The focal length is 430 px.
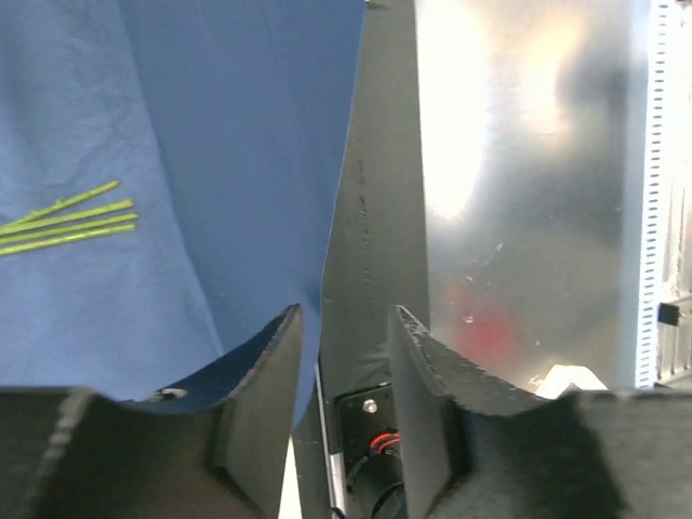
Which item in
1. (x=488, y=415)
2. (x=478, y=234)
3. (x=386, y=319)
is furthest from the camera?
(x=478, y=234)

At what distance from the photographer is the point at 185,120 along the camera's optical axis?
0.350 m

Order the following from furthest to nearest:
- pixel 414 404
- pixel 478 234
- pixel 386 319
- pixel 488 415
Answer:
pixel 478 234 > pixel 386 319 > pixel 414 404 > pixel 488 415

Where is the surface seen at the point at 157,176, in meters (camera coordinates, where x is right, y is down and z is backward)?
(-0.157, -0.074, -0.347)

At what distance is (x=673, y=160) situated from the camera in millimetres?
584

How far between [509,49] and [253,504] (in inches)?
19.73

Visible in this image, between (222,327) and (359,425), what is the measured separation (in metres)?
0.183

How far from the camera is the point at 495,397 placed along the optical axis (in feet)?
0.229

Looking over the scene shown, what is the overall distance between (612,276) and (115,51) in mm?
621

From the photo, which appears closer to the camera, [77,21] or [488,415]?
[488,415]

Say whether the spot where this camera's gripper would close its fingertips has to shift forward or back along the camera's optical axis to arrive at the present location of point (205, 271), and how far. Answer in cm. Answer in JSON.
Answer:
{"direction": "forward", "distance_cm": 22.3}

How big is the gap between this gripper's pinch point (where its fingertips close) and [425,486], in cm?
6.7

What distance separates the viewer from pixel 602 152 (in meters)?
0.529

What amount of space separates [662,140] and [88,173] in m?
0.680

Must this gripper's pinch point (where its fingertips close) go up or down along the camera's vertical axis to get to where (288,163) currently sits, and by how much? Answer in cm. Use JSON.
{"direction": "up", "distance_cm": 11.0}

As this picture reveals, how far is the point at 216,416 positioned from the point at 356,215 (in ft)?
1.176

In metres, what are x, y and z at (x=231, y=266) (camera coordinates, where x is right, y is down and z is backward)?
(-0.104, 0.000, -0.380)

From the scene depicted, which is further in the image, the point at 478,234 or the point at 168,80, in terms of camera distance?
the point at 478,234

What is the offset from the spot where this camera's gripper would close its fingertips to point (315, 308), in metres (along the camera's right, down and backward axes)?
(-0.030, 0.024, -0.264)

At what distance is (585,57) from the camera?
1.621 ft

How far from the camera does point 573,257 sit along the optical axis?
539 millimetres

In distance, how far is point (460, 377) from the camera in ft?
0.272

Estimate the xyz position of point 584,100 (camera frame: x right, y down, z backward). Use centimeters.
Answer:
(28.3, -19.9, -50.3)

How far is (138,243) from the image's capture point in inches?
13.74

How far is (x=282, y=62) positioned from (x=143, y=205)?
0.172 m

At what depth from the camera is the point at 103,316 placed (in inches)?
13.64

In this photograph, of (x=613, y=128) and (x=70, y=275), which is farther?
(x=613, y=128)
